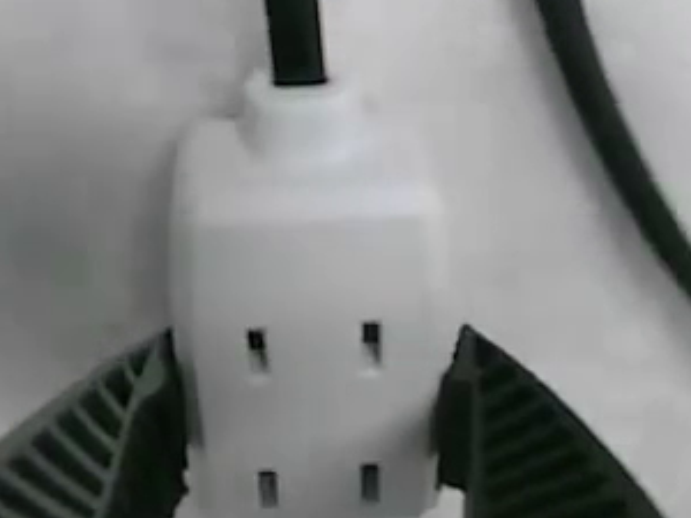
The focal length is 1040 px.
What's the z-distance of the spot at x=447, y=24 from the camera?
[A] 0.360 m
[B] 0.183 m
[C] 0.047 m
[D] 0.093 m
[D]
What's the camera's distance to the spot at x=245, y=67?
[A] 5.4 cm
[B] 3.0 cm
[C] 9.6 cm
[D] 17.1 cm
[C]
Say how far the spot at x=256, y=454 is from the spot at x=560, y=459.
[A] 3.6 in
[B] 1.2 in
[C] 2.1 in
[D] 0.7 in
[B]
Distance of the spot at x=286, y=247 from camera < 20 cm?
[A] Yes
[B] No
[A]
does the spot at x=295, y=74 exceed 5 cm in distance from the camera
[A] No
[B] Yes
[B]
